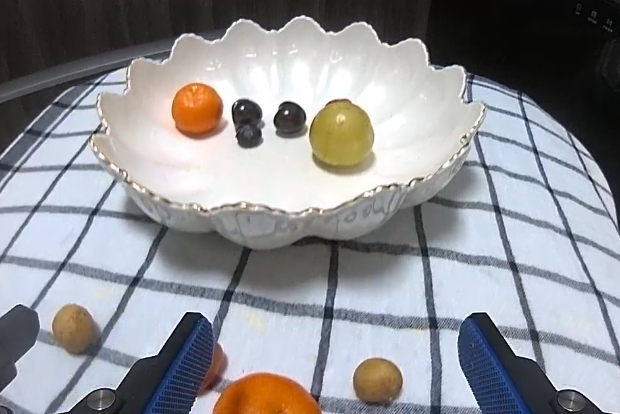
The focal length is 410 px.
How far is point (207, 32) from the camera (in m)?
0.688
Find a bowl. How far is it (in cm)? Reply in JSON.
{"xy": [291, 213], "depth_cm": 19.1}
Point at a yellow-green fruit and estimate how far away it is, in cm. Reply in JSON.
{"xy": [340, 134], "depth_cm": 28.5}
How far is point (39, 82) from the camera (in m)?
0.594
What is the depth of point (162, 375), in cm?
8.4
